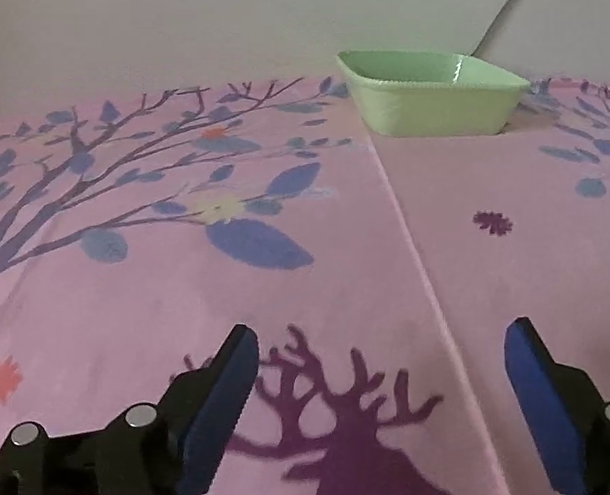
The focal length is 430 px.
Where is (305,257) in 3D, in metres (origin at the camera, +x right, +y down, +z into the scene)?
(0.000, 0.006, 0.237)

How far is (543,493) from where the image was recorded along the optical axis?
12.2 cm

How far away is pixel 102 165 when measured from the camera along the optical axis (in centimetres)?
34.5

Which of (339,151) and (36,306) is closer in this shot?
(36,306)

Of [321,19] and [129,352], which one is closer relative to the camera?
[129,352]

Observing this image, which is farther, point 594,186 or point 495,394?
point 594,186

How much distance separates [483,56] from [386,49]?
132 mm

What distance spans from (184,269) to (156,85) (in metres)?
0.34

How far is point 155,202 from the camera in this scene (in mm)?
290

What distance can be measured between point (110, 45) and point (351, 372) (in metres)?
0.46

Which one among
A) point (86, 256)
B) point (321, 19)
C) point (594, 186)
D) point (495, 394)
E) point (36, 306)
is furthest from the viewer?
point (321, 19)

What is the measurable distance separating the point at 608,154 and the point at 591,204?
12.8cm

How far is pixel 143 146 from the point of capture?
0.37 m

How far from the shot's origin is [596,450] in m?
0.06

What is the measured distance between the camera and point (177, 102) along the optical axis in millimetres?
470

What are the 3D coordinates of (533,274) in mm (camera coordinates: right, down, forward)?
(127, 16, 216)

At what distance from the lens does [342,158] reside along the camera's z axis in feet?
1.09

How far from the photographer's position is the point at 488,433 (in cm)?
14.7

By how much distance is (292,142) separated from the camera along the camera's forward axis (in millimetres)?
365

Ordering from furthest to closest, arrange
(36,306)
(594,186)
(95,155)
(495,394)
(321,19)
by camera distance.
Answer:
(321,19) > (95,155) > (594,186) > (36,306) > (495,394)

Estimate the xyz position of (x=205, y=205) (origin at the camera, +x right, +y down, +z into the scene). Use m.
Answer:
(-0.068, -0.027, 0.285)

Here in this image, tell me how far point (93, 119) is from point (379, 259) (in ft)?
1.31

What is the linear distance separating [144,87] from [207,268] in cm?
34.7
